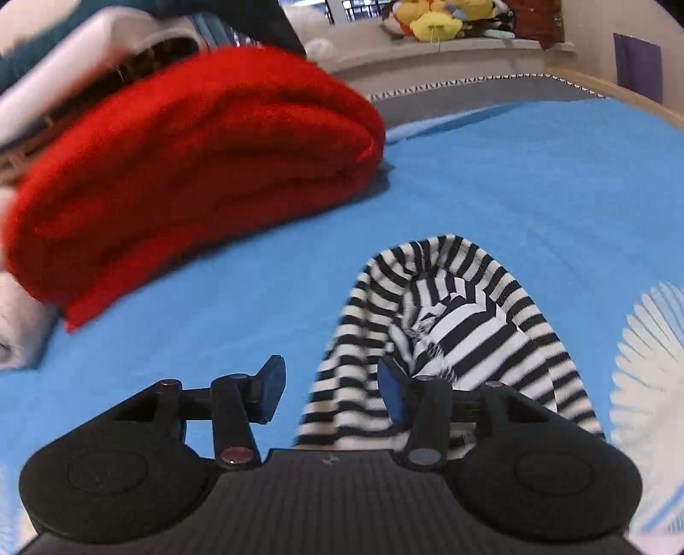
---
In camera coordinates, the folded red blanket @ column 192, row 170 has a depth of 11.6 inches.
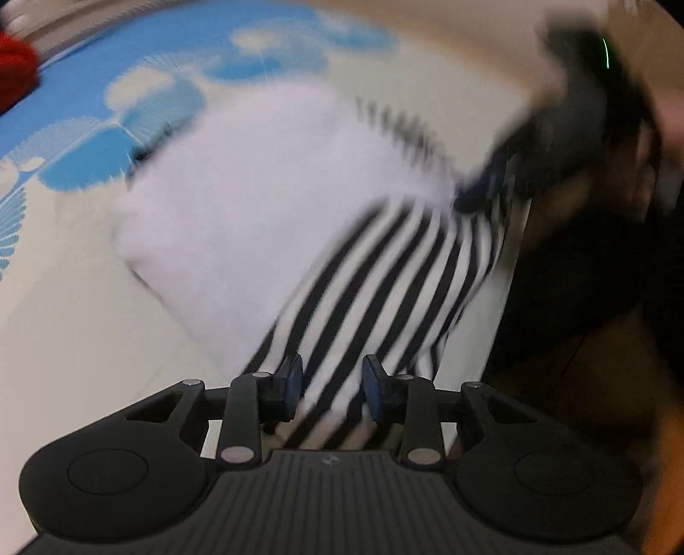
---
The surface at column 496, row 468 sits 2.0 inches from the camera.
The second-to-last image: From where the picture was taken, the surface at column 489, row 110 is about 20.9 inches away.
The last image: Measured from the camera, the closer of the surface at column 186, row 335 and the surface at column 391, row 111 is the surface at column 186, row 335.
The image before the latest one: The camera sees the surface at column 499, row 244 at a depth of 11.1 inches.
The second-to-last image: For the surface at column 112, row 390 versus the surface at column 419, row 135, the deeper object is the surface at column 419, row 135.
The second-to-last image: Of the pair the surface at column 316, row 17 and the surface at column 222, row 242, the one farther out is the surface at column 316, row 17.
